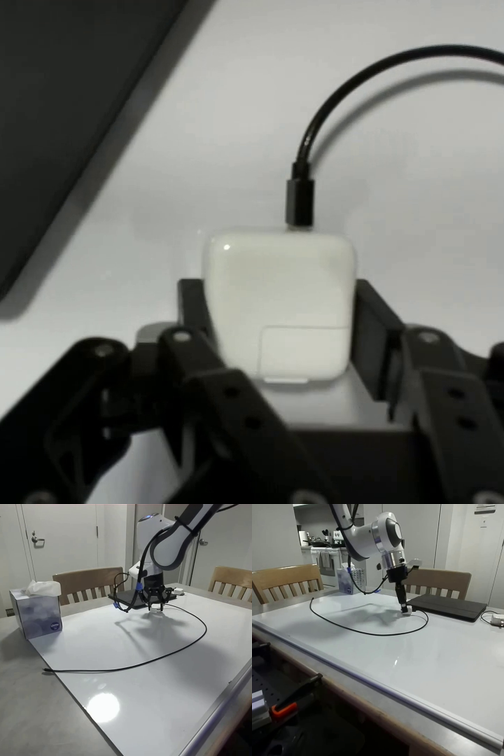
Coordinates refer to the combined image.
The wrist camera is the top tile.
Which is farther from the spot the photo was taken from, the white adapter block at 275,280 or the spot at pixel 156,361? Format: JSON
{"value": "white adapter block at 275,280"}

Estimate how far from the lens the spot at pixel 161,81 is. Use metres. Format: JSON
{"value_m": 0.171}

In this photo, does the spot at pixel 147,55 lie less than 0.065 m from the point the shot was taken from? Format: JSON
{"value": false}

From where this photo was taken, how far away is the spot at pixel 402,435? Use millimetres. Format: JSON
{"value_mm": 99}

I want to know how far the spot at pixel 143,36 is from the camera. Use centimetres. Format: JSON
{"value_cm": 15.6}

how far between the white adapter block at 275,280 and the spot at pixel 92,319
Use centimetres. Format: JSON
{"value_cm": 6.6}

